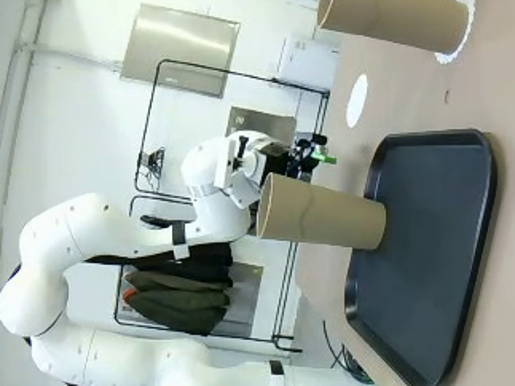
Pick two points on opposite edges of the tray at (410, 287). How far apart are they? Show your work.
True size: about 26.6 cm
Edges: (392, 368), (442, 131)
Apparent size = sqrt((442 - 392)^2 + (368 - 131)^2) = 242 px
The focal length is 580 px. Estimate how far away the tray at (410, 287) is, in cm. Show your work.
Distance = focal length * true size / apparent size = 580 * 26.6 / 242 = 63.8 cm
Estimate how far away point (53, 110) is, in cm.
392.4
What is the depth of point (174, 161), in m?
4.226
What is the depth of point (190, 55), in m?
4.071
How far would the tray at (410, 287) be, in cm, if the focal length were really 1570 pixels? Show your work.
Distance = focal length * true size / apparent size = 1570 * 26.6 / 242 = 172.6 cm
